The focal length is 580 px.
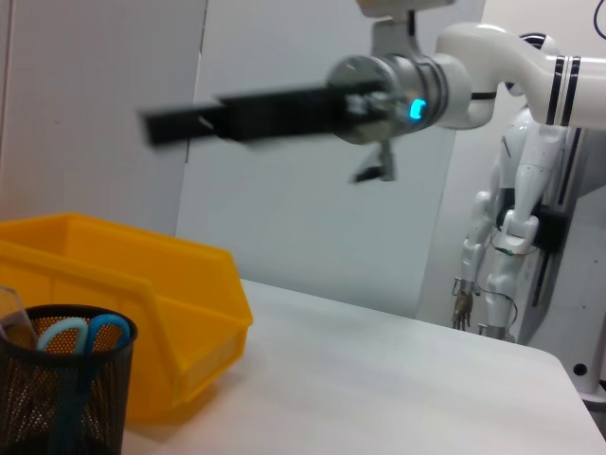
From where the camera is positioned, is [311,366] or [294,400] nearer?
[294,400]

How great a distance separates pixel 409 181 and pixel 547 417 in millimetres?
382

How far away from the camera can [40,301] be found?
0.46 meters

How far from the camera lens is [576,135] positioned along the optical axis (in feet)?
6.47

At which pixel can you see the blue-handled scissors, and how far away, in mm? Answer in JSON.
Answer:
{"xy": [80, 334], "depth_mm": 336}

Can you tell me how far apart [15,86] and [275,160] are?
43.2 centimetres

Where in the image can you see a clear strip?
[9,313]

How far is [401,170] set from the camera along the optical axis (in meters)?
0.86

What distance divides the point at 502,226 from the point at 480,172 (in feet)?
2.13

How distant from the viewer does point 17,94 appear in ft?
1.75

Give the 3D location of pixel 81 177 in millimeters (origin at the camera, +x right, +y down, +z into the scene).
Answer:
(-245, -60, 663)

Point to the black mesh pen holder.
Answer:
[62, 389]

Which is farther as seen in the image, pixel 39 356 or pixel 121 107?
pixel 121 107

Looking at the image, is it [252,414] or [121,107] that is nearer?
[252,414]

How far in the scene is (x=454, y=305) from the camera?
2676 mm

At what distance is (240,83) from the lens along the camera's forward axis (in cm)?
89.1

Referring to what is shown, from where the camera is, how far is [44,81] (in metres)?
0.57

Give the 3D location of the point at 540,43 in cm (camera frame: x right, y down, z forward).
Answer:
(85.5, -65.7, 204.7)

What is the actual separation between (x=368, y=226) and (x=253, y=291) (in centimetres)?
20.2

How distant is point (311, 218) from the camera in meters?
0.90
